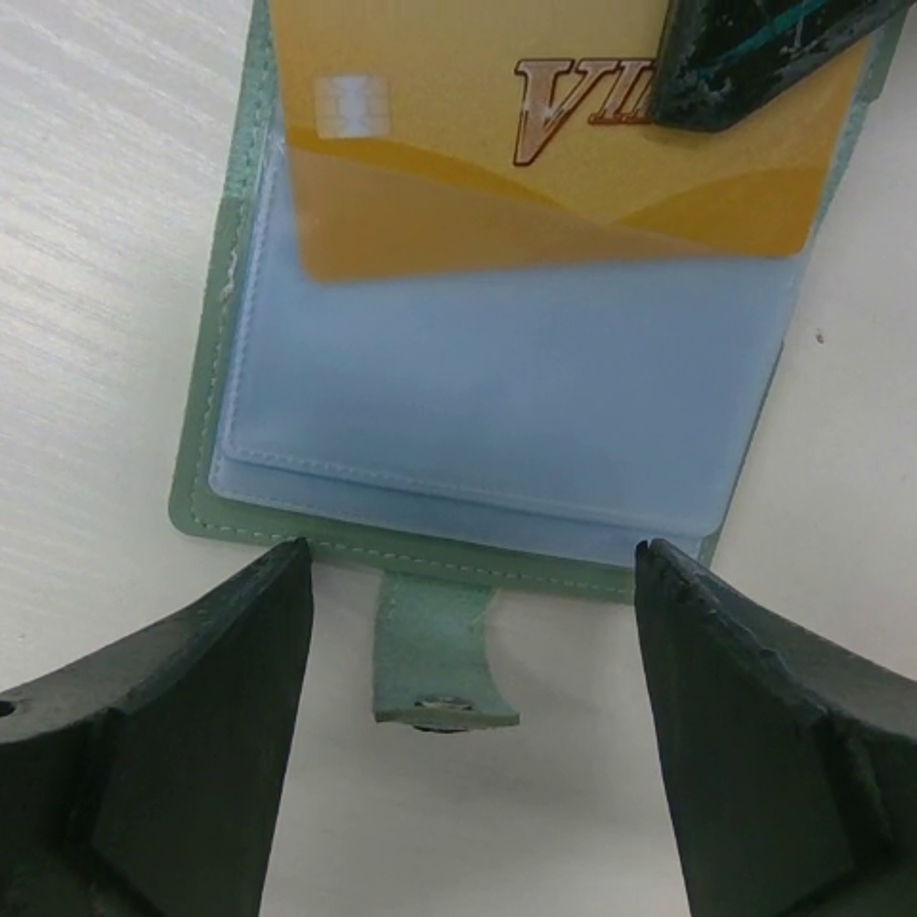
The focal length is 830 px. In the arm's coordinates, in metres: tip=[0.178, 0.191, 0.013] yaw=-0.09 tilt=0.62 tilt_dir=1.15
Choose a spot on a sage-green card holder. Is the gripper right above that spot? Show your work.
Sage-green card holder: at (474, 428)
Spot straight below the gripper: (467, 547)
Error right in the image ≈ 0.002 m
Error up in the image ≈ 0.023 m
Image right, in the arm's axes = (cos(yaw), sin(yaw)) = (cos(-0.09), sin(-0.09)) = (0.996, -0.090)
Image up, in the arm's axes = (-sin(yaw), cos(yaw)) = (0.090, 0.996)
Move = error right · image right + error up · image up = 0.002 · (0.996, -0.090) + 0.023 · (0.090, 0.996) = (0.004, 0.023) m
Target = tip + move = (0.178, 0.191) + (0.004, 0.023) = (0.182, 0.214) m
Distance to move = √(0.004² + 0.023²) = 0.023 m
Lined up (within 0.02 m)? 0.023 ≥ 0.02, so no
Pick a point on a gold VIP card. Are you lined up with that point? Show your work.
Gold VIP card: at (480, 153)
Spot straight below the gripper: (467, 547)
Error right in the image ≈ 0.001 m
Error up in the image ≈ 0.068 m
Image right, in the arm's axes = (cos(yaw), sin(yaw)) = (cos(-0.09), sin(-0.09)) = (0.996, -0.090)
Image up, in the arm's axes = (-sin(yaw), cos(yaw)) = (0.090, 0.996)
Move = error right · image right + error up · image up = 0.001 · (0.996, -0.090) + 0.068 · (0.090, 0.996) = (0.007, 0.068) m
Target = tip + move = (0.178, 0.191) + (0.007, 0.068) = (0.185, 0.259) m
Distance to move = √(0.007² + 0.068²) = 0.068 m
Lined up (within 0.02 m)? 0.068 ≥ 0.02, so no
